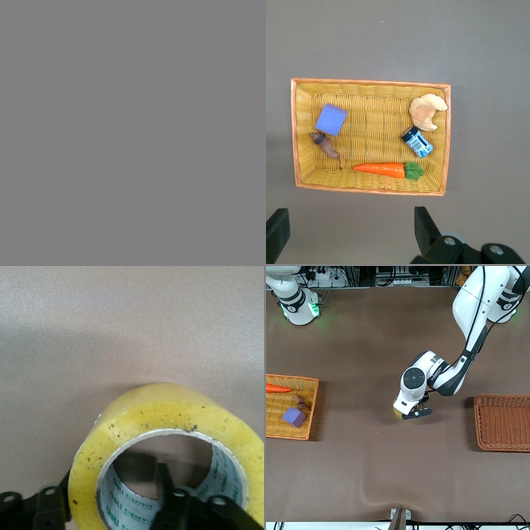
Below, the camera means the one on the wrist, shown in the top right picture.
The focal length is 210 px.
What left/right and up/down correction puts the yellow basket seen at <371, 82> dead ahead of the jaws?
Answer:
2.5 cm to the right / 13.8 cm up
How much does the wrist need to advance for the fingertips to be even with the yellow basket seen at <371, 82>?
Answer:
36.1 cm
